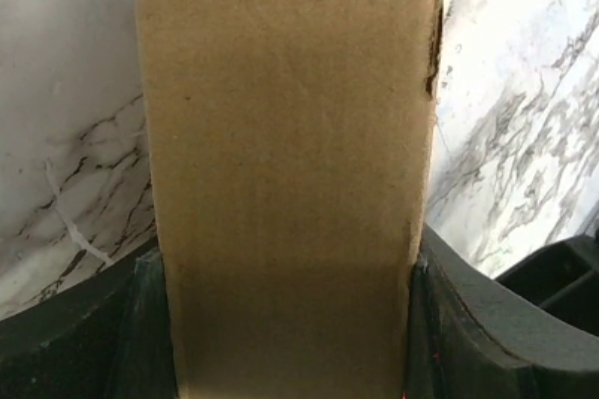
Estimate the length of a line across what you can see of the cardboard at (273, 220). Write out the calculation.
True size ≈ 4.9 cm
Opposite edges: (158, 230), (422, 209)
Size in the image = √((422 − 158)² + (230 − 209)²) = 265 px
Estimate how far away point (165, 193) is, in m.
0.11
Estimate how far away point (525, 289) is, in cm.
24.3
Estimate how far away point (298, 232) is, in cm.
10.9
